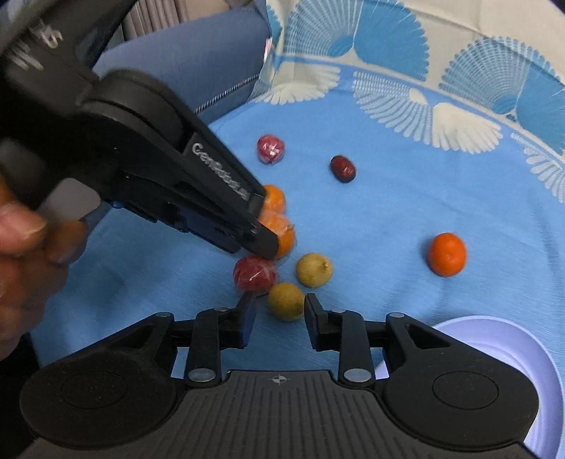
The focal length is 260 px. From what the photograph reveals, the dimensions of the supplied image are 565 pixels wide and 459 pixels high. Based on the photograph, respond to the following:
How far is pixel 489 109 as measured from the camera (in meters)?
0.303

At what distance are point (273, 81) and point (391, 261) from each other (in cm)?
41.0

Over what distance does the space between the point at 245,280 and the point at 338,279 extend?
0.073 m

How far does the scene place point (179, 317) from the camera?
19.2 cm

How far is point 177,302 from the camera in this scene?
20.1 cm

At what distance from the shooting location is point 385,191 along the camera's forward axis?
25.6 centimetres

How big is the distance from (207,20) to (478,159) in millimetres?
481

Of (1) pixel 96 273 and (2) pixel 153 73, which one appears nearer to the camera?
(1) pixel 96 273

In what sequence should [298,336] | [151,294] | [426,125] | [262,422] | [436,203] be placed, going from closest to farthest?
1. [262,422]
2. [298,336]
3. [151,294]
4. [436,203]
5. [426,125]

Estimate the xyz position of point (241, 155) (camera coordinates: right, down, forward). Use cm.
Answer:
(-4.8, -10.0, 31.0)

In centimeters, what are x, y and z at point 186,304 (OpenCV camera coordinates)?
(-7.6, 5.5, 19.9)

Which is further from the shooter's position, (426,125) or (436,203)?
(426,125)

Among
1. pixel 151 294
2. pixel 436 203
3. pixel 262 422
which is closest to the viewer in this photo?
pixel 262 422

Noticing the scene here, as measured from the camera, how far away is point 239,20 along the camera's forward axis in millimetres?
353

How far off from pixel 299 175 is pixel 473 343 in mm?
234

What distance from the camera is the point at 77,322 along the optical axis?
18.7 cm

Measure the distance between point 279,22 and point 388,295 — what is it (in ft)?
1.635

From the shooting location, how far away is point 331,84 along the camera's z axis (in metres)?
0.413

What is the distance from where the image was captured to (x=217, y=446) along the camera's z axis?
3.5 cm

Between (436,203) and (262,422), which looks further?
(436,203)

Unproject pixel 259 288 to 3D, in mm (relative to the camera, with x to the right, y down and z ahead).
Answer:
(-16, 36, 186)

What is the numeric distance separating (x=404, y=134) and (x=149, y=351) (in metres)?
0.368

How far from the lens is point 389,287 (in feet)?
0.642
